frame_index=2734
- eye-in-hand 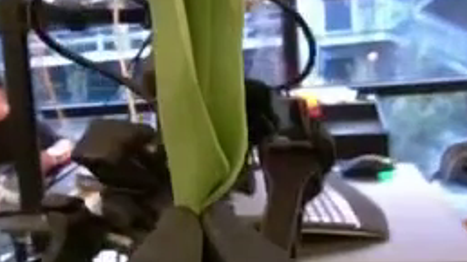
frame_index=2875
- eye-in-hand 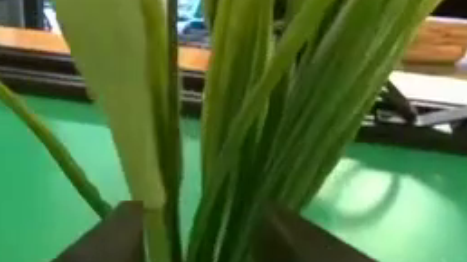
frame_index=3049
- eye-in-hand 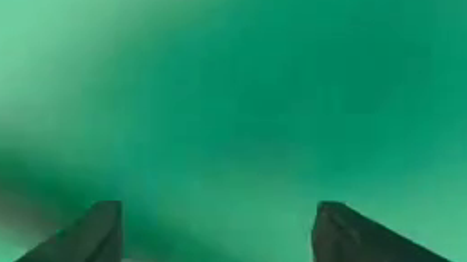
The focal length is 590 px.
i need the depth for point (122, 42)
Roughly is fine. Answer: 0.1 metres
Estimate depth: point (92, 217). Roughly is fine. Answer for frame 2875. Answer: 0.4 metres
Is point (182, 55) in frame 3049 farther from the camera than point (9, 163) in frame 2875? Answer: No
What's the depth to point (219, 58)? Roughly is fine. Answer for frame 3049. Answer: 0.1 metres
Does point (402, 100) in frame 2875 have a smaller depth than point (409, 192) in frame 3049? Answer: No
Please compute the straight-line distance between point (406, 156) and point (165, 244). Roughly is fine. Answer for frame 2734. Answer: 3.4 metres
